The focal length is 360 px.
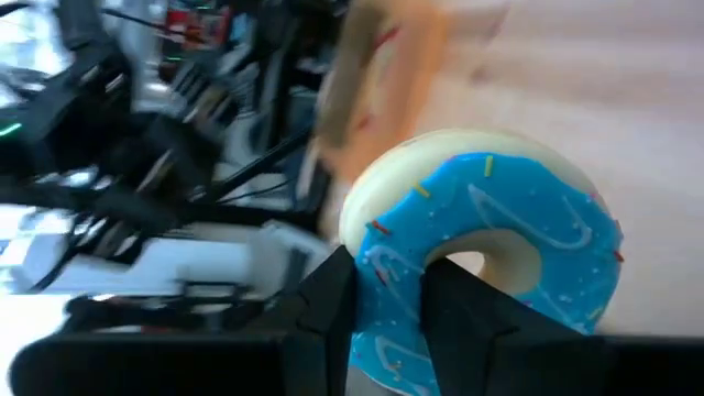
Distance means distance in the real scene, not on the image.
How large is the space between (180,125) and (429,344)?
278 millimetres

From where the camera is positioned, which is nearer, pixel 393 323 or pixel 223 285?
pixel 393 323

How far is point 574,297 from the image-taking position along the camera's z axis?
95mm

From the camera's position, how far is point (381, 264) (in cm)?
8.9

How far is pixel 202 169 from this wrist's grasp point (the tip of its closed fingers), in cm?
23.5

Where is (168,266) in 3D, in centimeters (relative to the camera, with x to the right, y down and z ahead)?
(-197.0, 71.2, 381.9)

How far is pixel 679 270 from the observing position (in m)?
0.219

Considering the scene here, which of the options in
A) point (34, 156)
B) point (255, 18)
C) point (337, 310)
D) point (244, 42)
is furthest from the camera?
point (244, 42)

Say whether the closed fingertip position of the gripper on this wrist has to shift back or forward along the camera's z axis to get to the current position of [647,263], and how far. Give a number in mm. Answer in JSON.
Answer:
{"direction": "forward", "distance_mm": 124}

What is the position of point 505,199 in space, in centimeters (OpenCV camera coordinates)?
(3.6, 0.0, 8.5)

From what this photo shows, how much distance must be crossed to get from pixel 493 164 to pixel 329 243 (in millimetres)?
597

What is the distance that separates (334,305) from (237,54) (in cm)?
115.4

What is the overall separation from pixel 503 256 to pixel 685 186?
20.9 centimetres

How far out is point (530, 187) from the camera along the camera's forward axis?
84 mm

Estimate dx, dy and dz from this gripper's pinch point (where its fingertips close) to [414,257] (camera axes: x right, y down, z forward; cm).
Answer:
(0.5, -0.4, -2.0)

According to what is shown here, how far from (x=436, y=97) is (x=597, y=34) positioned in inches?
7.46

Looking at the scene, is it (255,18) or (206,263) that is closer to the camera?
(255,18)

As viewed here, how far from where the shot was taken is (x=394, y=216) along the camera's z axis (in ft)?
0.283

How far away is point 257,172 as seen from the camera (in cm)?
62.9

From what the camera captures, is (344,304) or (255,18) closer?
(344,304)

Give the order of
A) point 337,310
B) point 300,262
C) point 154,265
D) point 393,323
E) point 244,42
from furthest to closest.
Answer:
point 154,265 → point 244,42 → point 300,262 → point 393,323 → point 337,310

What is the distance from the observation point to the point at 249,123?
1032 millimetres

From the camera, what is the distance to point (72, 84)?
0.890ft

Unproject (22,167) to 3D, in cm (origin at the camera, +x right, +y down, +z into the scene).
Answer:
(-27.7, -2.8, 29.8)

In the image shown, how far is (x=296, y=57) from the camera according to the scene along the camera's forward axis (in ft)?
3.156

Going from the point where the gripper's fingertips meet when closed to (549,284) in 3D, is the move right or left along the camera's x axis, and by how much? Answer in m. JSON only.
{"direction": "right", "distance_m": 0.042}
